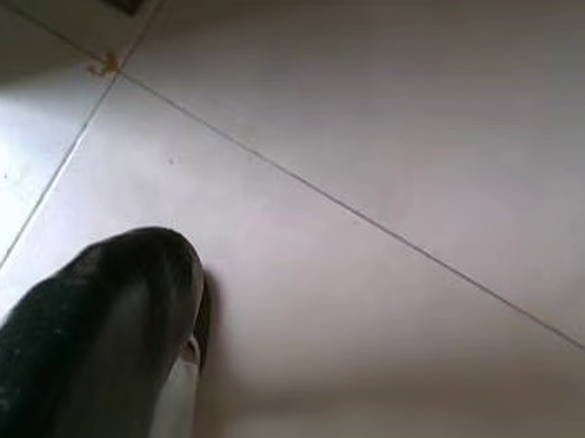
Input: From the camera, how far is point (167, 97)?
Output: I'd estimate 24.5 inches.
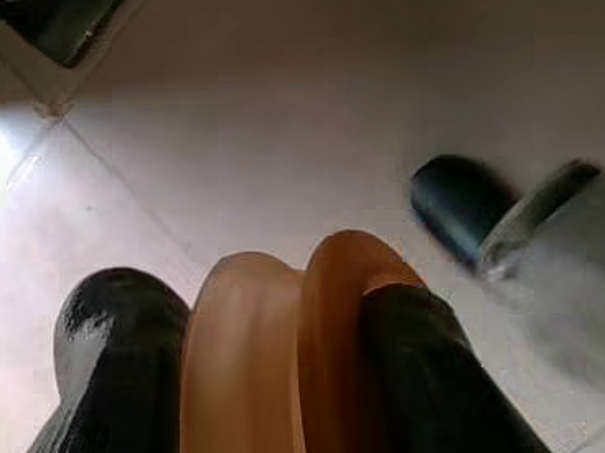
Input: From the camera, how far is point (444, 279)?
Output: I'd estimate 25.3 inches.
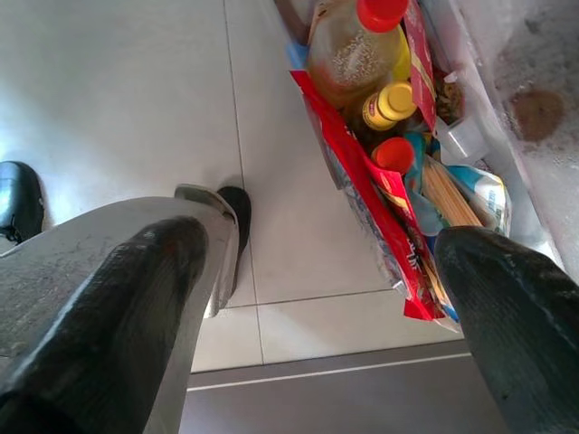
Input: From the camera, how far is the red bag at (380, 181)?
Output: I'd estimate 12.9 inches.
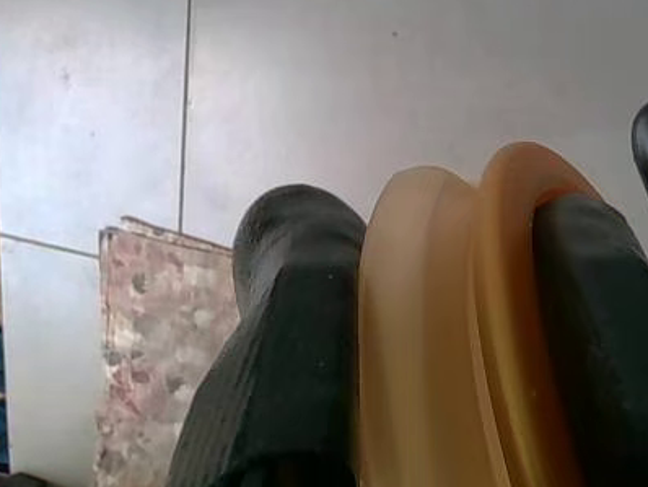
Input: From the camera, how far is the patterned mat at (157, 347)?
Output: I'd estimate 31.1 inches.
